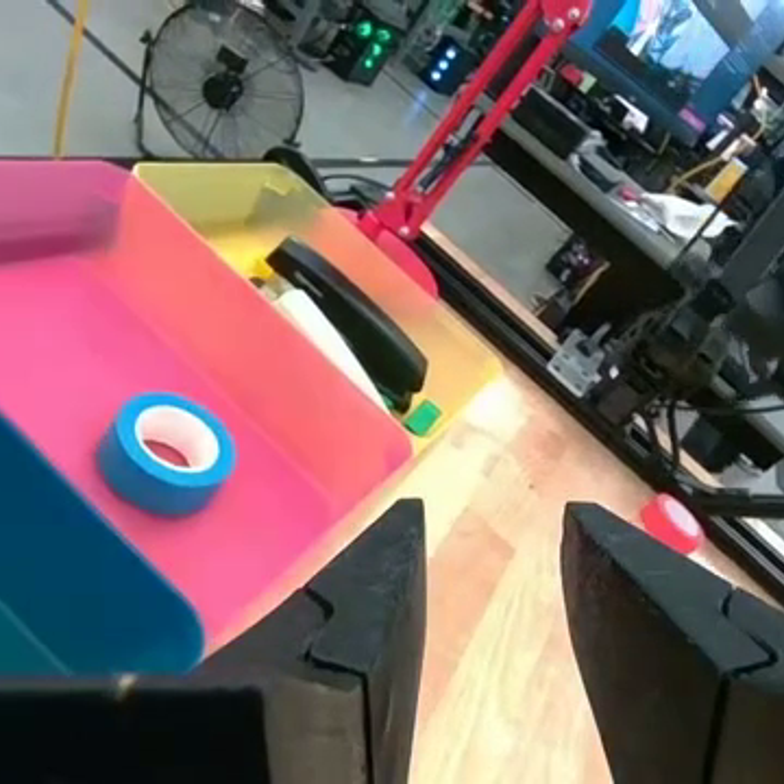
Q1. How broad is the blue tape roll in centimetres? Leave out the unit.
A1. 5.8

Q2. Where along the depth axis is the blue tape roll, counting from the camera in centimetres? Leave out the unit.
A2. 33.5

